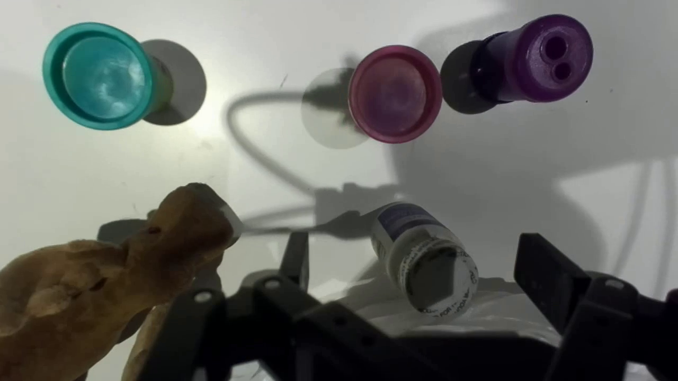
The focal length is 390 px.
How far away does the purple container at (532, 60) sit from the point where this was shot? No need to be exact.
21 cm
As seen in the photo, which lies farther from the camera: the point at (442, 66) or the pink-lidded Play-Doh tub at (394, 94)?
the point at (442, 66)
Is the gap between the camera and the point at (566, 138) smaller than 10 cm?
no
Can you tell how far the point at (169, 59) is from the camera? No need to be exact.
24 cm
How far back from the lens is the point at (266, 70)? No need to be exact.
25 cm
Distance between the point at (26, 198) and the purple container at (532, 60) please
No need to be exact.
32 cm
